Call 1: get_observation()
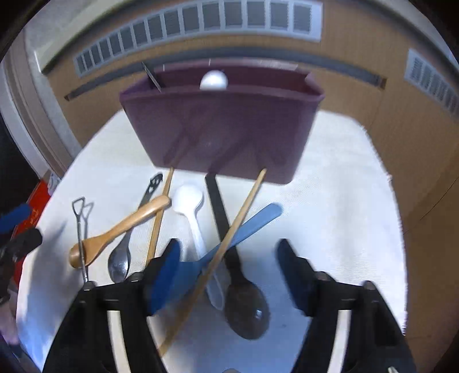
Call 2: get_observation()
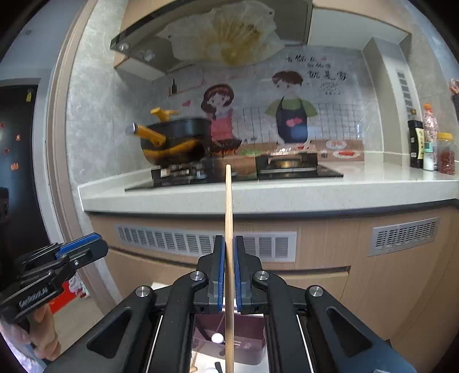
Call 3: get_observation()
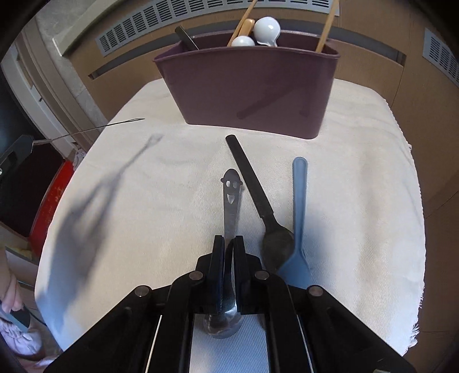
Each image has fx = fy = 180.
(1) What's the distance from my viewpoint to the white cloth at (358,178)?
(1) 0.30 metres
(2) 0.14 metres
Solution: (2) 0.14 metres
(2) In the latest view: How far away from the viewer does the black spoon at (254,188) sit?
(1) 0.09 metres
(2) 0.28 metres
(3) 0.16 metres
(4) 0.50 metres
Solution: (3) 0.16 metres
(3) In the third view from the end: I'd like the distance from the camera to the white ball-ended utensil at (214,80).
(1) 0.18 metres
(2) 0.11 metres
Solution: (2) 0.11 metres
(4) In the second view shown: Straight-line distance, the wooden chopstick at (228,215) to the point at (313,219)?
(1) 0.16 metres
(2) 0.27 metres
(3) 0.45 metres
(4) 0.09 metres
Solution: (2) 0.27 metres
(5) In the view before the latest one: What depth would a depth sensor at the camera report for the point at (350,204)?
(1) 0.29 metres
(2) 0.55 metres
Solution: (1) 0.29 metres
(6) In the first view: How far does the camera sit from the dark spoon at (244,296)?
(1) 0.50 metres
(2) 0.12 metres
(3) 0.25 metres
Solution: (2) 0.12 metres
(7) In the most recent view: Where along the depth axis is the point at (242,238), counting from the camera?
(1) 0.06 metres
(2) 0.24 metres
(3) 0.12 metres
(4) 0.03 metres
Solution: (3) 0.12 metres
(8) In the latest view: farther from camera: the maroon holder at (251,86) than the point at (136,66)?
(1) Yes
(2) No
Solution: (2) No
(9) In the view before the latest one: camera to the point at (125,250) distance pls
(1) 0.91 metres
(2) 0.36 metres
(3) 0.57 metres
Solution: (3) 0.57 metres
